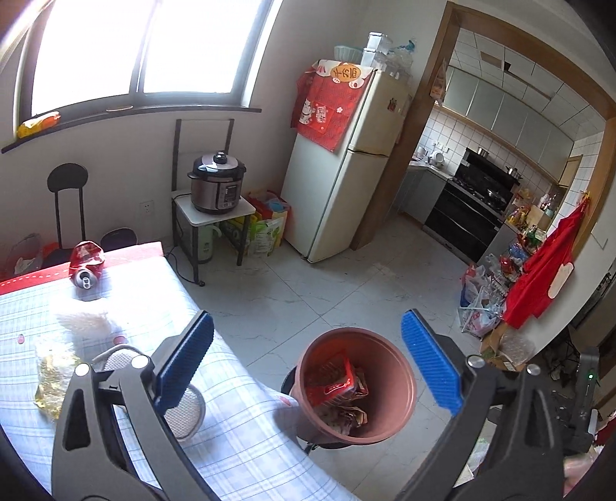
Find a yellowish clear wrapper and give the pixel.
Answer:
[54, 376]

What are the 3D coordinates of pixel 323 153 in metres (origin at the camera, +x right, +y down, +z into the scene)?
(0.091, -0.571, 1.375)

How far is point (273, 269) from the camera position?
158.7 cm

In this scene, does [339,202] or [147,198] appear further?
[339,202]

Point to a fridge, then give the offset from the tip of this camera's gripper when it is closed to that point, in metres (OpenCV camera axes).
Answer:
(347,174), offset (0.225, -0.464, 1.201)

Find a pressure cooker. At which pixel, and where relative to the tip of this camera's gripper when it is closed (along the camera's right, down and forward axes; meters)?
(218, 187), offset (-0.426, -0.317, 0.906)

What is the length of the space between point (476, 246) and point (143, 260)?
3.24 metres

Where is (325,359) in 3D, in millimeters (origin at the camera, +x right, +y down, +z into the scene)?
(38, 253, 495)

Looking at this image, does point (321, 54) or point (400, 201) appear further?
point (400, 201)

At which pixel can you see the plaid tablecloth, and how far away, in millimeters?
[239, 443], 219 millimeters

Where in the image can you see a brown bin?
[381,366]

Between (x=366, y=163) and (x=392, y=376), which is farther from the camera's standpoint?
(x=366, y=163)

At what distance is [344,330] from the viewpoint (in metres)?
0.48

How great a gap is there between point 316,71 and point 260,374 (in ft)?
5.79

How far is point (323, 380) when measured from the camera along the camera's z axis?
477 millimetres

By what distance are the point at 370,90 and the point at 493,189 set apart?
99.35 inches

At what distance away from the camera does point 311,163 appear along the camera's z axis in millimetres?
1464

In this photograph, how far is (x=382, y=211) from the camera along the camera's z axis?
2.00 meters

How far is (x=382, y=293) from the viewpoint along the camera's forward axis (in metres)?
1.72

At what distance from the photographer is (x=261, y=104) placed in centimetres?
129.7

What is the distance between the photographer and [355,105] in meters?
1.12

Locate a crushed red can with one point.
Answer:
[87, 264]

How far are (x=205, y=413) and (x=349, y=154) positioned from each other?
131.5 cm
